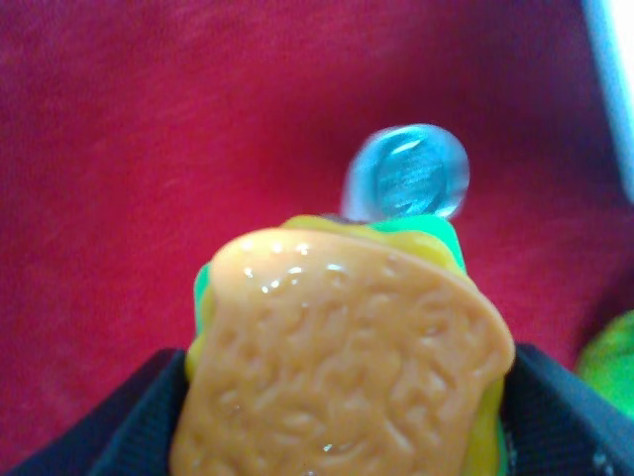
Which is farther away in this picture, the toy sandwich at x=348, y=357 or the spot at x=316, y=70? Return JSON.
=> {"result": "spot at x=316, y=70"}
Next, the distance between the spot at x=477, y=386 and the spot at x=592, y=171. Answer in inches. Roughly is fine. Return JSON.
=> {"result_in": 8}
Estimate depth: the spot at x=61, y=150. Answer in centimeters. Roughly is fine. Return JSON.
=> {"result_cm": 27}
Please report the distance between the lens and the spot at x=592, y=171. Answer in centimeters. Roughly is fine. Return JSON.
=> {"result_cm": 26}
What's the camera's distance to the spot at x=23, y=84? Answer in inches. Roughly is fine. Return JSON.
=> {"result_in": 11}
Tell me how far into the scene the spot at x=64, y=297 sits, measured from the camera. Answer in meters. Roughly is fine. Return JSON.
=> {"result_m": 0.27}
